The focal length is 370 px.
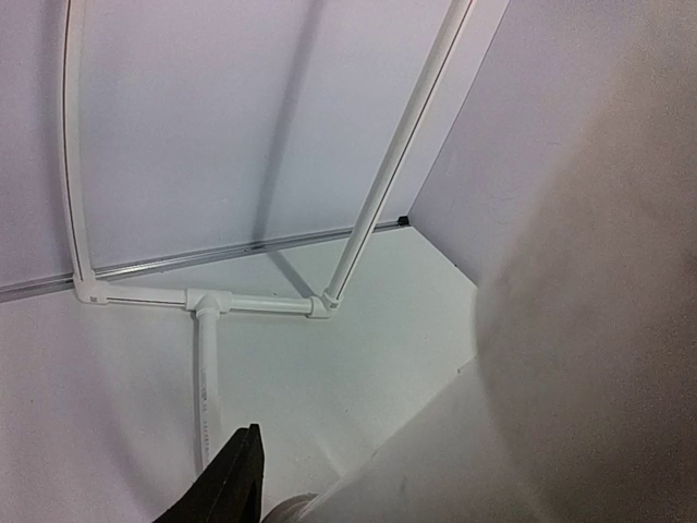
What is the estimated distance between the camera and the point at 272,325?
556 millimetres

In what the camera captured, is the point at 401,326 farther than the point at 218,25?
Yes

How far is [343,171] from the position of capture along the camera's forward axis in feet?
2.415

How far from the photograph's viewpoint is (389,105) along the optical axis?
685 mm

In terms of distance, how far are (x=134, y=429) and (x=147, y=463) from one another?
1.77 inches

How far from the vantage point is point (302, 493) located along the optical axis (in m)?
0.368

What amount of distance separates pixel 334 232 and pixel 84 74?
1.930 feet

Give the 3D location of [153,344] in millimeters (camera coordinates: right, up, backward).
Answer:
(-254, -123, -453)

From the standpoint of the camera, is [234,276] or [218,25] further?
[234,276]

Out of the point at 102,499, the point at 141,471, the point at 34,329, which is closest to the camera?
the point at 102,499

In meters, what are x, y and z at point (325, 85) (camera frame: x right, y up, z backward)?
(-0.024, 0.280, -0.571)

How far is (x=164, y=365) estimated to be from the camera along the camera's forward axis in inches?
17.16

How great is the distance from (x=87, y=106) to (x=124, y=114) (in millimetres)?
54

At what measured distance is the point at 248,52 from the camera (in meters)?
0.458

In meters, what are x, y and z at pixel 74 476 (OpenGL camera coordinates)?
(-0.287, -0.241, -0.280)

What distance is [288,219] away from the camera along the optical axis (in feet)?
2.406

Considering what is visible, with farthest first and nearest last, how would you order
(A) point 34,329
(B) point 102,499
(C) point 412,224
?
(C) point 412,224
(A) point 34,329
(B) point 102,499

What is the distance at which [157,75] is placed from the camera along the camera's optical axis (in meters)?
0.404

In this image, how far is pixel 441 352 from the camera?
0.627 meters

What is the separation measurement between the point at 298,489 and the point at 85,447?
0.829ft

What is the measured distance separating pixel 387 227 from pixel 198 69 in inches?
24.86

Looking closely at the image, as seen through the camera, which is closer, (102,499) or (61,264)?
(102,499)

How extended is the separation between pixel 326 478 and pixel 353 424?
0.091m
